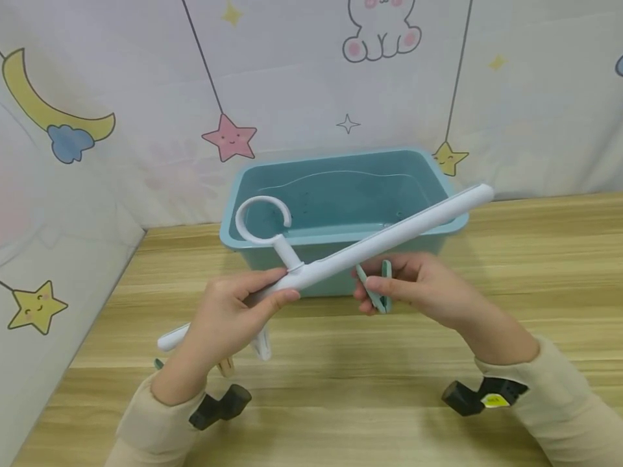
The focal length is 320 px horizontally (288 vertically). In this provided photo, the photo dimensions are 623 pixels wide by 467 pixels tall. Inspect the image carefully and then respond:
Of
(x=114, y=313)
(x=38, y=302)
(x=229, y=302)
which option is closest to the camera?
(x=229, y=302)

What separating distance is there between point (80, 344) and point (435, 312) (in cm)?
54.7

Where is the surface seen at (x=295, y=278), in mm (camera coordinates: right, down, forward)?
(-15, 49, 309)

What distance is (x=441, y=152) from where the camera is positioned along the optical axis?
24.52 inches

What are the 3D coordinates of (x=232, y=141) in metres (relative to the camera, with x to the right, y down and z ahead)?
(-0.150, -0.193, 0.593)

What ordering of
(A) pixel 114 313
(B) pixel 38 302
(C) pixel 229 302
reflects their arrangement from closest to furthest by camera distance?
1. (C) pixel 229 302
2. (B) pixel 38 302
3. (A) pixel 114 313

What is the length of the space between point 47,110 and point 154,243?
0.326 meters

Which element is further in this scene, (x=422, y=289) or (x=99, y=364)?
(x=99, y=364)

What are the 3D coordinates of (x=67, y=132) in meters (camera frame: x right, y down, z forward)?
(-0.427, -0.197, 0.528)

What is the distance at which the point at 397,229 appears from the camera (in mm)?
289

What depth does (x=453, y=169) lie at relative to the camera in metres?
0.647

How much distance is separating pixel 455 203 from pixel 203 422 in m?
0.317

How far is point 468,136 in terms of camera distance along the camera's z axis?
59.7 centimetres

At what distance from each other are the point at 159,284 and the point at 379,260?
447mm

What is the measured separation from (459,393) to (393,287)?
0.455 ft

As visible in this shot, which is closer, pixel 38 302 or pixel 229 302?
pixel 229 302

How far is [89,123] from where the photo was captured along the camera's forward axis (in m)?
0.537

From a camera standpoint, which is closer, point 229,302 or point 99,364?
point 229,302

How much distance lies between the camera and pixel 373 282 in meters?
0.301

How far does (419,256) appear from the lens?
1.032 ft

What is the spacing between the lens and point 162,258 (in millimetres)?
639

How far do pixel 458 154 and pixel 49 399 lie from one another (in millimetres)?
811

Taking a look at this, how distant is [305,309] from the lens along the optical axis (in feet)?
1.695
